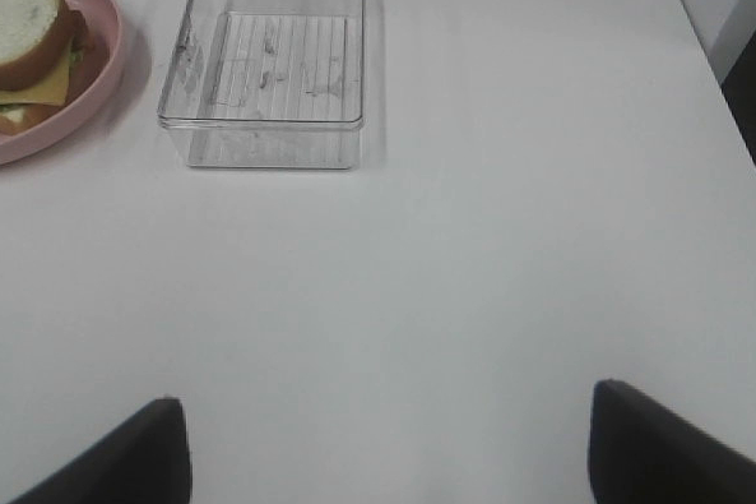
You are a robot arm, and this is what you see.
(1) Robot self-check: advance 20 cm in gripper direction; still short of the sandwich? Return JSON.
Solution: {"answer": true}
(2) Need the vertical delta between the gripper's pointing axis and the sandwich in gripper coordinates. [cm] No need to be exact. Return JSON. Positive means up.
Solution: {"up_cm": 6}
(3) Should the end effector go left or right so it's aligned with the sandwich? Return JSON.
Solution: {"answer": "left"}
